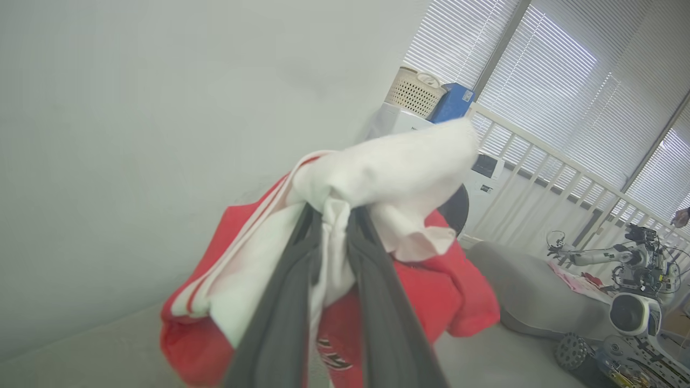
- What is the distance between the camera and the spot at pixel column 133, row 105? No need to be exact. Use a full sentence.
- The camera sees the spot at pixel column 133, row 105 at a depth of 39 cm.
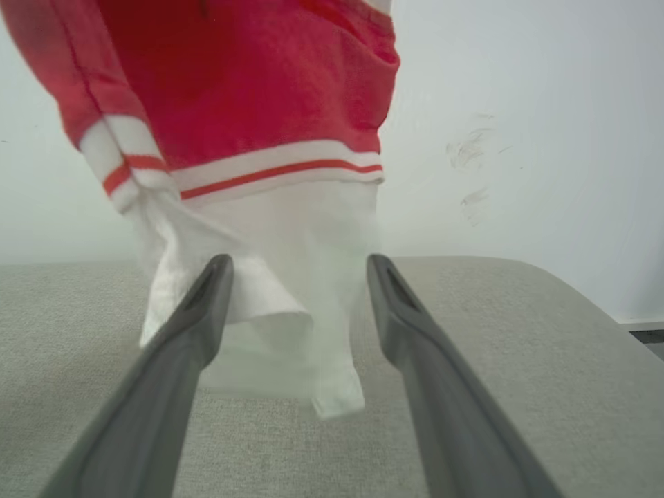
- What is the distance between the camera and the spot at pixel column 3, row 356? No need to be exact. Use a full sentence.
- The camera sees the spot at pixel column 3, row 356 at a depth of 27 cm.
